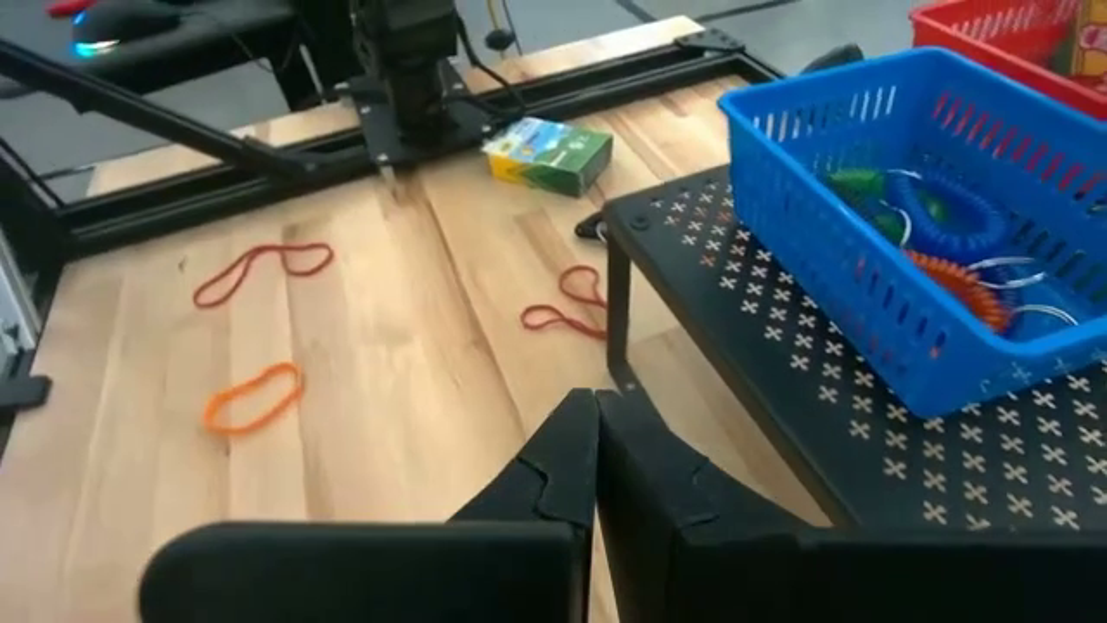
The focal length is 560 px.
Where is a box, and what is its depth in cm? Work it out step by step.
Pixel: (550, 156)
Opposite edges: (488, 142), (605, 168)
Span in pixels = √((605 - 488)² + (168 - 142)²) = 120 px
Real span ≈ 11.6 cm
Depth = focal length × real span / span in pixels = 560 × 11.6 / 120 = 54.1 cm
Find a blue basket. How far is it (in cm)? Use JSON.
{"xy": [912, 111], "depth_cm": 26.0}
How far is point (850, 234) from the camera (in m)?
0.180
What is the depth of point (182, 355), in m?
0.425
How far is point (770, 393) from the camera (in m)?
0.203
